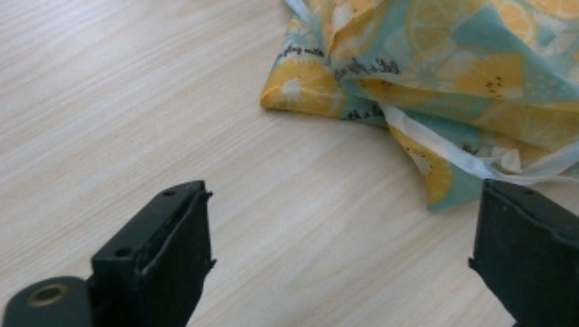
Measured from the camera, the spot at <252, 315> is 15.3 cm away.
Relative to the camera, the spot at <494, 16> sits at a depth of 11.8 cm.
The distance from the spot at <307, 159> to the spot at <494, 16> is 9.9 cm.
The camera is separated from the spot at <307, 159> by 18.6 cm.
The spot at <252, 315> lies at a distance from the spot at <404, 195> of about 8.5 cm.
